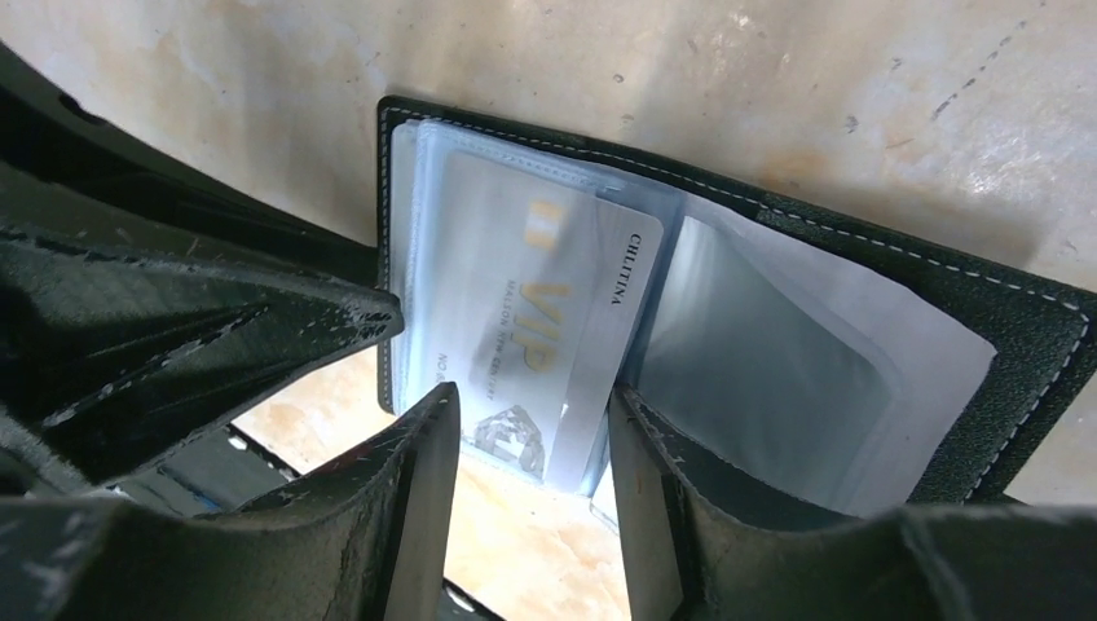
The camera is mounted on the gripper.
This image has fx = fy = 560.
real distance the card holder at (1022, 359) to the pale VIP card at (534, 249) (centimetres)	10.4
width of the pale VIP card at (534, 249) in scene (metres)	0.055
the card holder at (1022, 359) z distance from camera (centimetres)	10.9
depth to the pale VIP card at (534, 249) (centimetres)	13.8
